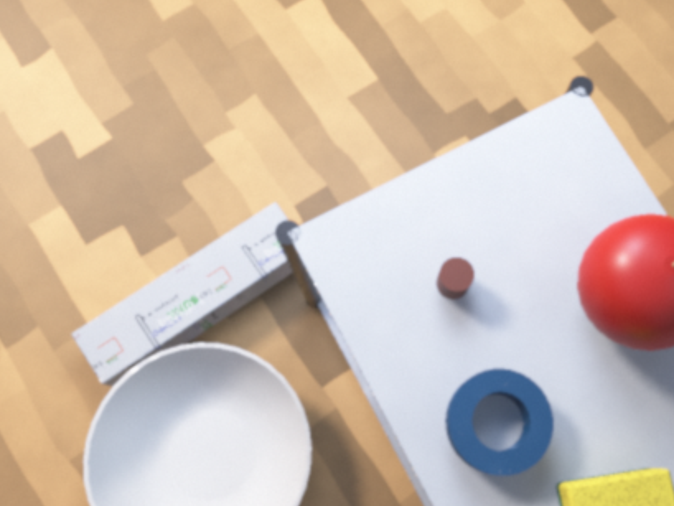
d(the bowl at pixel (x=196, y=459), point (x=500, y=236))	31.8 cm
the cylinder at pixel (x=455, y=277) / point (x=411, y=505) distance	25.2 cm
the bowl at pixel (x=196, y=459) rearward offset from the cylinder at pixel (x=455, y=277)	17.9 cm
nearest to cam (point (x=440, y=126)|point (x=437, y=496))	point (x=437, y=496)
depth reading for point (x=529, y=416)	35.5 cm
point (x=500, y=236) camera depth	40.5 cm
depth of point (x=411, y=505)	53.8 cm
